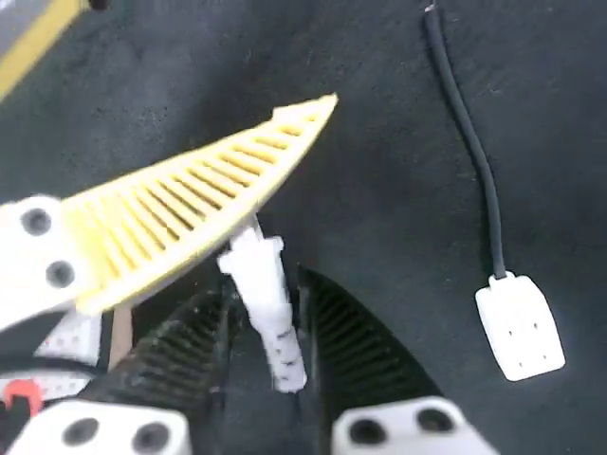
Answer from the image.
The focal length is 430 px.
If I'm looking through this camera, how far away is point (238, 168)? In inches, please. Just the number.
4.4
If I'm looking through this camera, how far away is point (470, 278)? In inches, please. Just the number.
8.7
If I'm looking through this camera, how far away is point (110, 427)? In inches, please. Just the number.
2.9
If I'm looking through this camera, how far away is point (587, 220)? In inches, please. Just the number.
8.1
If I'm looking through this camera, how far away is point (129, 220)? In inches, please. Just the number.
4.3
